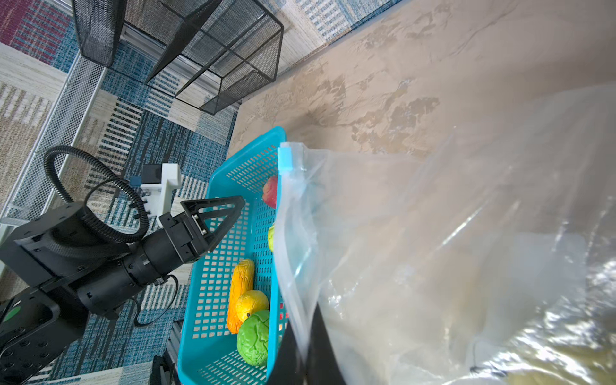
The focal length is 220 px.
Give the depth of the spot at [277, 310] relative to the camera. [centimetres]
Depth: 23.4 centimeters.
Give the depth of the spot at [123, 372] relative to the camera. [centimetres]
Depth: 60.0 centimeters.
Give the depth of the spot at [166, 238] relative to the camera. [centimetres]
Depth: 26.6 centimeters.
